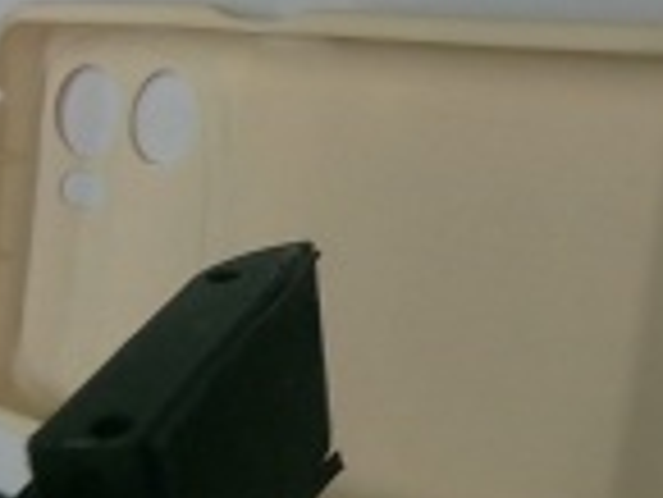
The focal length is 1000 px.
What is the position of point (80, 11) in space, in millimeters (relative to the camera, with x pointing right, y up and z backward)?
(-46, 46, -207)

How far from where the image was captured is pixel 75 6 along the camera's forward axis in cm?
20.8

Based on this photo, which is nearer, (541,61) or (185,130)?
(541,61)

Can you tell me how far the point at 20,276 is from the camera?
0.22 m

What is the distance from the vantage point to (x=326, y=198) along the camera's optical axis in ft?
0.57

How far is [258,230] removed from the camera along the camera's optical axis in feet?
0.60

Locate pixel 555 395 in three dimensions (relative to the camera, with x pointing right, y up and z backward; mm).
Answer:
(33, -22, -145)

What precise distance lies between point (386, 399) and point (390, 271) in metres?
0.02

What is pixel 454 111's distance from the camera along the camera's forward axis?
0.514 feet

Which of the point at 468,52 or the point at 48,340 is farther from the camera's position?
the point at 48,340

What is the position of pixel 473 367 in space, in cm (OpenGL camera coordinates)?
(2.2, -1.8, -15.4)

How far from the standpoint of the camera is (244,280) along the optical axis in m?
0.09

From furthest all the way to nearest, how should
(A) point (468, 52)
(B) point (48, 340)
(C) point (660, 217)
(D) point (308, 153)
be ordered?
(B) point (48, 340) > (D) point (308, 153) > (A) point (468, 52) > (C) point (660, 217)

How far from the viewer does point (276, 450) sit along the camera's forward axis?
0.291 feet

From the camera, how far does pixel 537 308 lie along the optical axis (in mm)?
147

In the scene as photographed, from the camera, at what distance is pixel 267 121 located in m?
0.18

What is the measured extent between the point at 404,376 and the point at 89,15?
9.7 centimetres

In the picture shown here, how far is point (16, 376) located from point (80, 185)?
4.3 cm

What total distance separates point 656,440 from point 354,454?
0.05 m

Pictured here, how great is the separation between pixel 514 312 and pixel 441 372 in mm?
16

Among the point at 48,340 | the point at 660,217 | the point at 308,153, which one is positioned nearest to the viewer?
the point at 660,217
